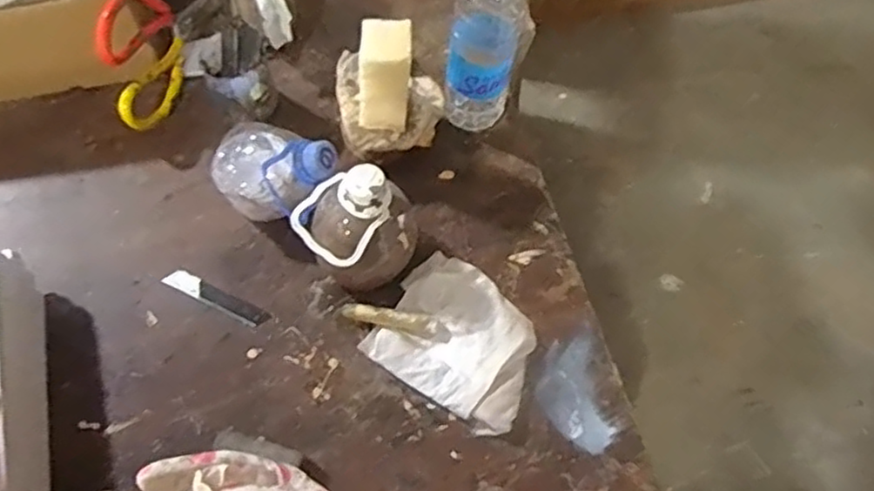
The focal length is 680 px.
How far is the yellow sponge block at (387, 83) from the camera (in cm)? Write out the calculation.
Edge pixels: (386, 19), (383, 130)
Real size parallel to the image plane ≈ 9.9 cm
Size in the image = √((386 - 383)² + (130 - 19)²) = 111 px
Depth = focal length · real size / size in the image = 680 · 9.9 / 111 = 60.6 cm
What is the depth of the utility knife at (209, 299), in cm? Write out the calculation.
Edge pixels: (169, 274), (264, 322)
Real size parallel to the image plane ≈ 9.7 cm
Size in the image = √((264 - 169)² + (322 - 274)²) = 106 px
Depth = focal length · real size / size in the image = 680 · 9.7 / 106 = 62.2 cm
